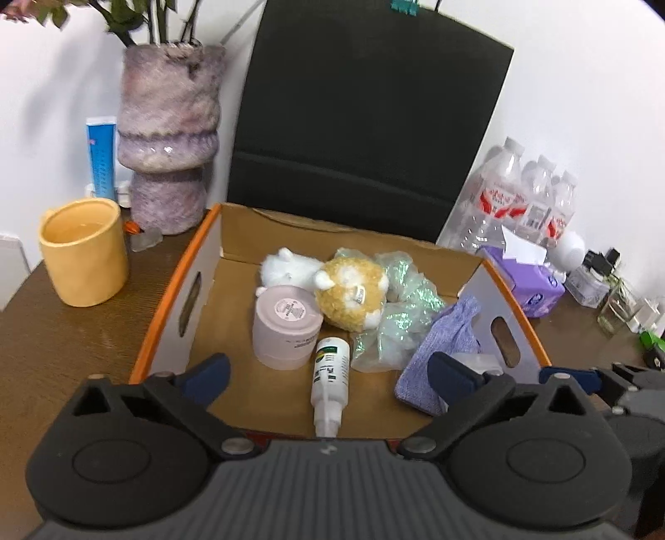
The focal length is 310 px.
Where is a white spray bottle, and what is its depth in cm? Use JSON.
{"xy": [328, 378], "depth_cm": 23.0}
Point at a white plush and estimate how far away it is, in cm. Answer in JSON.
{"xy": [291, 266], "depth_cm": 28.3}
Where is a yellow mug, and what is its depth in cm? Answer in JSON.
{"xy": [83, 249], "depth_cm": 21.1}
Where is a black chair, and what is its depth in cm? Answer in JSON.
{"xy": [362, 104], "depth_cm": 26.6}
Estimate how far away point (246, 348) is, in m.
0.27
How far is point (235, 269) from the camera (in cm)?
33.7
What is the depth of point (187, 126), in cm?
27.9
